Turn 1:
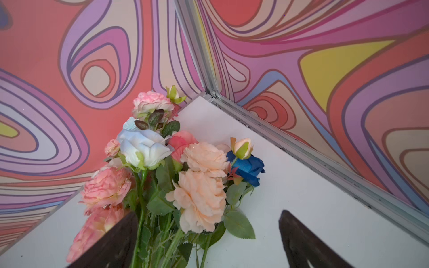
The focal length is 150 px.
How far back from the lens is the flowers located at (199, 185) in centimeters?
17.5 centimetres
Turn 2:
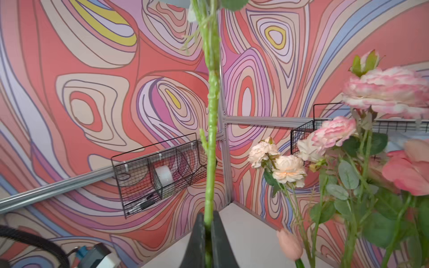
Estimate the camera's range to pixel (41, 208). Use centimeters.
45.5 centimetres
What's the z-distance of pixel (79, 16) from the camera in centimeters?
46.4 centimetres
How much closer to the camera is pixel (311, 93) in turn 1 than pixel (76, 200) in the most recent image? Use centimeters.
25.9 centimetres
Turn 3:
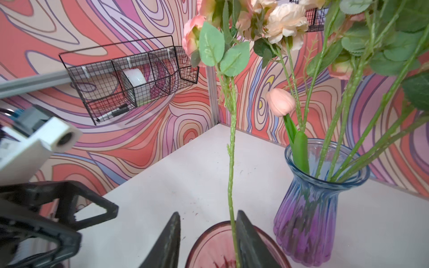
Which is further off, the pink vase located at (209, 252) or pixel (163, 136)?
pixel (163, 136)
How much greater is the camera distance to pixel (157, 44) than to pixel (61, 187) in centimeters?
37.2 centimetres
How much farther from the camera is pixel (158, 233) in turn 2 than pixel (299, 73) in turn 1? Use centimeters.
44.5 centimetres
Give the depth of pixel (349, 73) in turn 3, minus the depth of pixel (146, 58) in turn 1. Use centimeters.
-16.9 centimetres
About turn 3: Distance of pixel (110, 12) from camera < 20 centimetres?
no
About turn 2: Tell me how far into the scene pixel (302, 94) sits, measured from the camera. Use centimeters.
52.0 centimetres
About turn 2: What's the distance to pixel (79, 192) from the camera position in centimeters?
50.5 centimetres
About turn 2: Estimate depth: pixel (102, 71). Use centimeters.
51.1 centimetres
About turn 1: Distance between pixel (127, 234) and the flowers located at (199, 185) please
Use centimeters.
10.0 centimetres
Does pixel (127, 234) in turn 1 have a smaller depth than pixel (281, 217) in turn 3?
yes
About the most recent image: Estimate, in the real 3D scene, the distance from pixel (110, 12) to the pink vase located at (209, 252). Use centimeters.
63.8 centimetres
